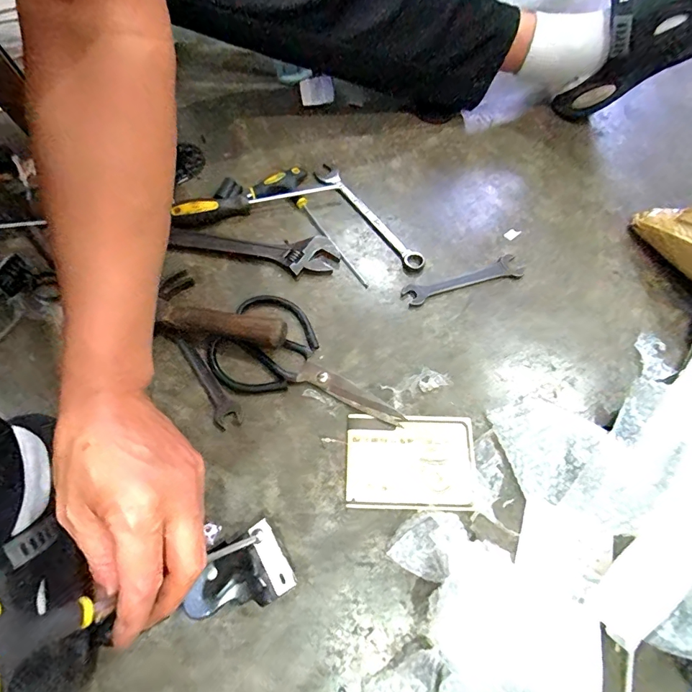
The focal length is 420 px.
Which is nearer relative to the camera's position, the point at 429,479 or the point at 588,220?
the point at 429,479

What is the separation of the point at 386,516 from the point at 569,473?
18.5cm

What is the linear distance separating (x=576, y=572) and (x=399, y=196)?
47.8cm

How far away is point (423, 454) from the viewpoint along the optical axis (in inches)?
16.89

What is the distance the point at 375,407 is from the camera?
446mm

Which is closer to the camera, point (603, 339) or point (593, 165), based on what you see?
point (603, 339)

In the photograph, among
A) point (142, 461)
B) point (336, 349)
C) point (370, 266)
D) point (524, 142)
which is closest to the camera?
point (142, 461)

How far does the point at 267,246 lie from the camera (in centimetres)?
53.5

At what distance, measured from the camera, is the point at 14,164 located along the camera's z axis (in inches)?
22.77

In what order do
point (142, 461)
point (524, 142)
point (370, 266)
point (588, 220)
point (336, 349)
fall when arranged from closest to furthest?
point (142, 461) → point (336, 349) → point (370, 266) → point (588, 220) → point (524, 142)

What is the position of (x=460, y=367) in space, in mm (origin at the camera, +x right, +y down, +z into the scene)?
(130, 25, 476)

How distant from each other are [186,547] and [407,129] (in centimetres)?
62.2

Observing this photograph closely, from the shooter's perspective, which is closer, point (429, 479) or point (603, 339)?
point (429, 479)

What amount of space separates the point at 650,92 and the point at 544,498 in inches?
28.00

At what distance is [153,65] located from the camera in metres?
0.256

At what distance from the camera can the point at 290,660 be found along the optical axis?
0.357 m

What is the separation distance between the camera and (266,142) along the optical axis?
2.050ft

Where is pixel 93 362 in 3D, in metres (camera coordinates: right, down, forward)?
(-0.158, 0.011, 0.262)

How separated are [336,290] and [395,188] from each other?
18.9 centimetres

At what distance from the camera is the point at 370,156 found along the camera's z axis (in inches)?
23.92

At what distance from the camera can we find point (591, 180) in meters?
0.625

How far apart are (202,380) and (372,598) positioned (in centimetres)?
27.5

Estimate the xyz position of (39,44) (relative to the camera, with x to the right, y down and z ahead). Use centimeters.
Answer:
(-17.6, -17.3, 24.1)
